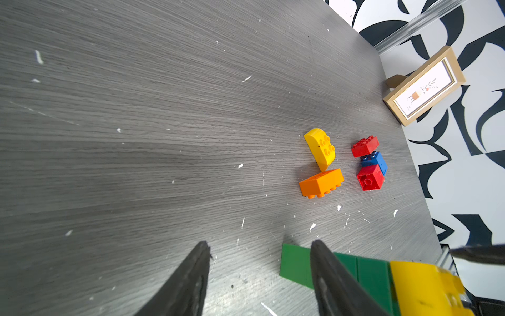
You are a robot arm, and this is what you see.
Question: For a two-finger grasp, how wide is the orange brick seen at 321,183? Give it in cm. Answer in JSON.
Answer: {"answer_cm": 2.6}

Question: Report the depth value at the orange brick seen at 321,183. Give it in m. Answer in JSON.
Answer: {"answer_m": 0.229}

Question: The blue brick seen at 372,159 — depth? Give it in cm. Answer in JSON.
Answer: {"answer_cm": 36.0}

